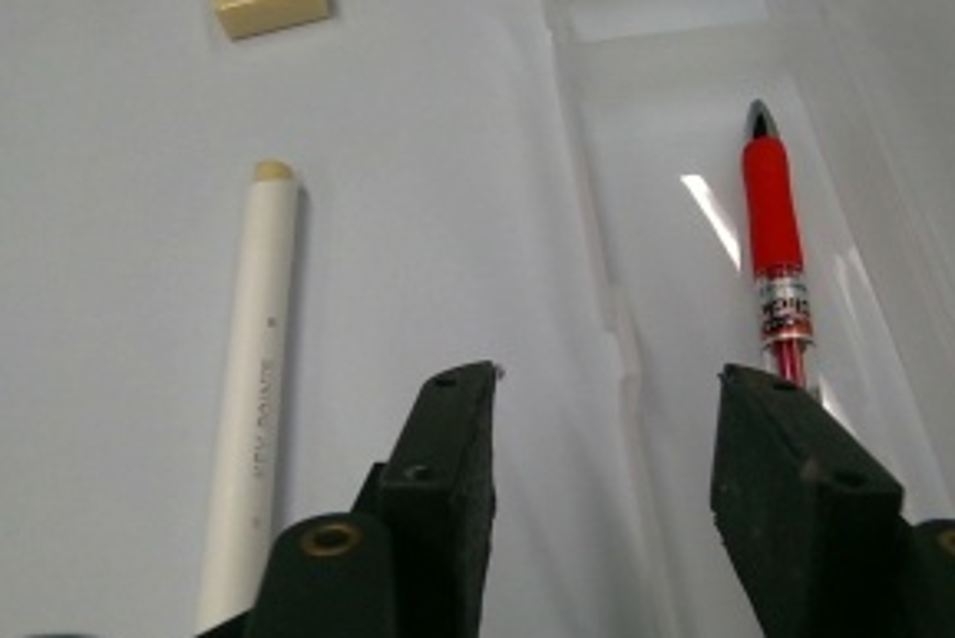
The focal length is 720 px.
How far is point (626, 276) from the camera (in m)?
0.182
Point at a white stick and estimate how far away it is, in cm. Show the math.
Position in the image: (249, 381)
Edges: (221, 394), (283, 401)
Size in pixels = sqrt((283 - 221)^2 + (401 - 394)^2) = 62 px
Physical size: about 1.4 cm
Depth = focal length * physical size / size in pixels = 720 * 1.4 / 62 = 16.3 cm
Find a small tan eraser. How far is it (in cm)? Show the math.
Position in the image: (272, 1)
Edges: (213, 4), (332, 4)
Size in pixels = 332 - 213 = 119 px
Physical size: about 3.4 cm
Depth = focal length * physical size / size in pixels = 720 * 3.4 / 119 = 20.6 cm
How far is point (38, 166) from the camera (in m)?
0.205
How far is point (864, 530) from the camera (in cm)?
7.1
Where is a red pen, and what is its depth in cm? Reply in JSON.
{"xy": [774, 233], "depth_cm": 17.2}
